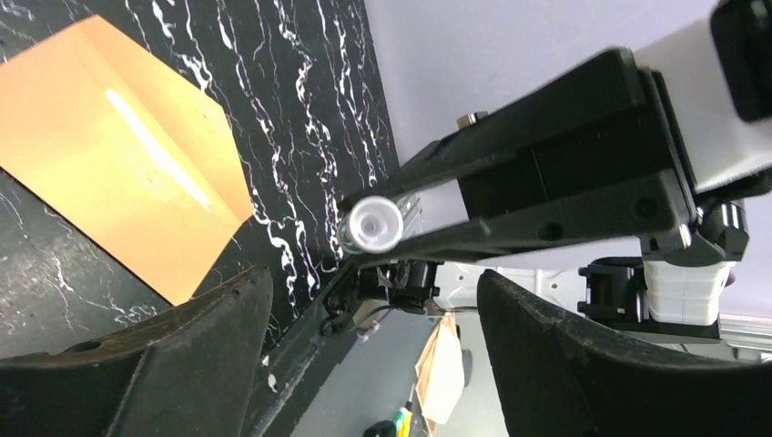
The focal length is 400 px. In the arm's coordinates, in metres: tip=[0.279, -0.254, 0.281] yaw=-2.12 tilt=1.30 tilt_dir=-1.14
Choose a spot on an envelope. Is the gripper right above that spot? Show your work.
Envelope: pixel (119, 146)
Spot straight below the gripper: (31, 254)
Error right in the picture ≈ 0.053 m
Error up in the picture ≈ 0.086 m
Picture right, in the arm's axes = (cos(yaw), sin(yaw)) = (cos(-2.12), sin(-2.12)) = (-0.522, -0.853)
Picture up, in the arm's axes = (-sin(yaw), cos(yaw)) = (0.853, -0.522)
Move = error right × picture right + error up × picture up = 0.053 × (-0.522, -0.853) + 0.086 × (0.853, -0.522) = (0.046, -0.090) m
Target = tip + move = (0.279, -0.254) + (0.046, -0.090) = (0.325, -0.344) m
Length of the move = √(0.046² + (-0.090)²) = 0.101 m
Lined up (within 0.02 m)? 0.101 ≥ 0.02, so no
